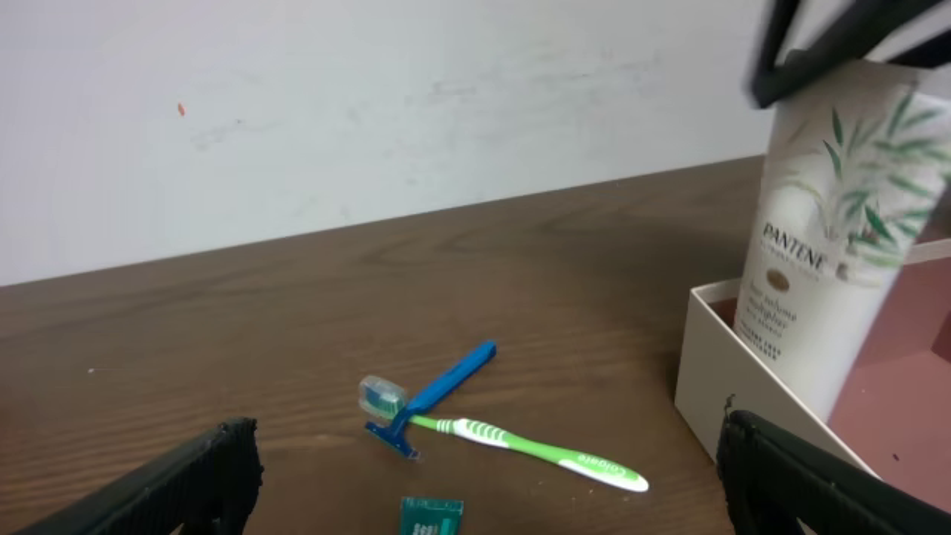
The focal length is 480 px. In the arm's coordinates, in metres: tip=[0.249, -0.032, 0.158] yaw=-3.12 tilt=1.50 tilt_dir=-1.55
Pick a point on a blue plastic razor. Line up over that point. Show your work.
Blue plastic razor: pixel (450, 379)
Going straight down, the gripper lands: below the image
Gap right in the image ≈ -0.033 m
Gap up in the image ≈ 0.191 m
Image right, in the arm's axes = (cos(yaw), sin(yaw)) = (cos(-3.12), sin(-3.12)) = (-1.000, -0.022)
Image up, in the arm's axes = (-sin(yaw), cos(yaw)) = (0.022, -1.000)
Move = gap right × image right + gap up × image up = -0.033 × (-1.000, -0.022) + 0.191 × (0.022, -1.000) = (0.037, -0.190) m
New position = tip + move = (0.249, -0.032) + (0.037, -0.190) = (0.286, -0.222) m
Length of the move = √(0.037² + (-0.190)²) = 0.194 m
Lined up before the move (within 0.02 m)? 0.194 ≥ 0.02, so no
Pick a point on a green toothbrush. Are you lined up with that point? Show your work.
Green toothbrush: pixel (381, 394)
Going straight down, the gripper lands: below the image
Gap right in the image ≈ -0.077 m
Gap up in the image ≈ 0.170 m
Image right, in the arm's axes = (cos(yaw), sin(yaw)) = (cos(-3.12), sin(-3.12)) = (-1.000, -0.022)
Image up, in the arm's axes = (-sin(yaw), cos(yaw)) = (0.022, -1.000)
Move = gap right × image right + gap up × image up = -0.077 × (-1.000, -0.022) + 0.170 × (0.022, -1.000) = (0.081, -0.168) m
New position = tip + move = (0.249, -0.032) + (0.081, -0.168) = (0.330, -0.200) m
Length of the move = √(0.081² + (-0.168)²) = 0.187 m
Lined up (within 0.02 m)? 0.187 ≥ 0.02, so no
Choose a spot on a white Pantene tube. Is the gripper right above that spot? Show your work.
White Pantene tube: pixel (856, 173)
Going straight down, the gripper lands: below the image
Gap right in the image ≈ 0.140 m
Gap up in the image ≈ 0.105 m
Image right, in the arm's axes = (cos(yaw), sin(yaw)) = (cos(-3.12), sin(-3.12)) = (-1.000, -0.022)
Image up, in the arm's axes = (-sin(yaw), cos(yaw)) = (0.022, -1.000)
Move = gap right × image right + gap up × image up = 0.140 × (-1.000, -0.022) + 0.105 × (0.022, -1.000) = (-0.138, -0.108) m
New position = tip + move = (0.249, -0.032) + (-0.138, -0.108) = (0.111, -0.140) m
Length of the move = √((-0.138)² + (-0.108)²) = 0.175 m
Lined up (within 0.02 m)? 0.175 ≥ 0.02, so no
